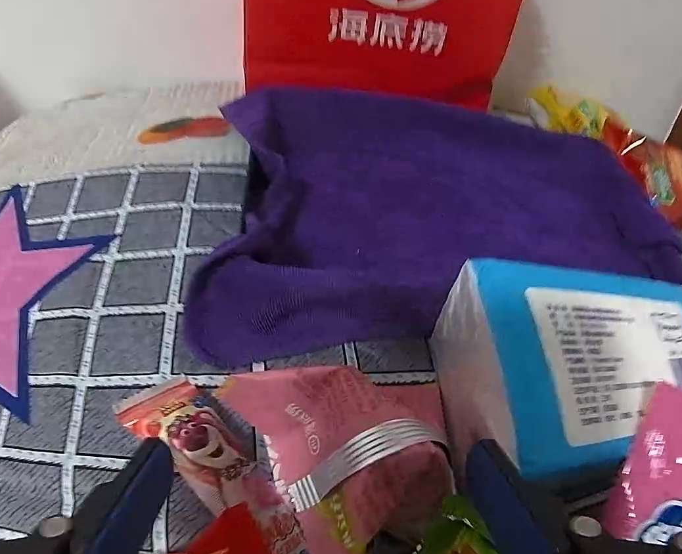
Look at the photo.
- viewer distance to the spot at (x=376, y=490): 96 mm.
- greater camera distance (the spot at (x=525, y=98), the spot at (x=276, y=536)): The spot at (x=525, y=98).
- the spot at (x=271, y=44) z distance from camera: 287 mm.
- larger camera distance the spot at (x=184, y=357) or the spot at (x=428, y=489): The spot at (x=184, y=357).
